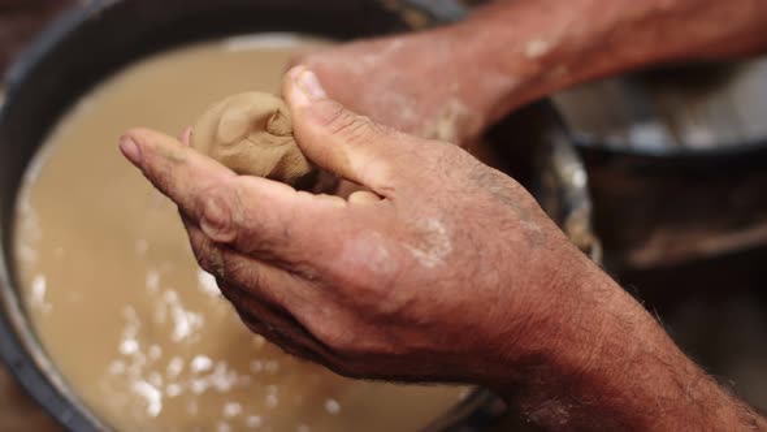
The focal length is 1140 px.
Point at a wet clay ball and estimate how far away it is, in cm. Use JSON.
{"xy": [254, 138], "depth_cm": 40.6}
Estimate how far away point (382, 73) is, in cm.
48.0
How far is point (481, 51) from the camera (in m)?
0.50
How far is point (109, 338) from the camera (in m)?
0.50
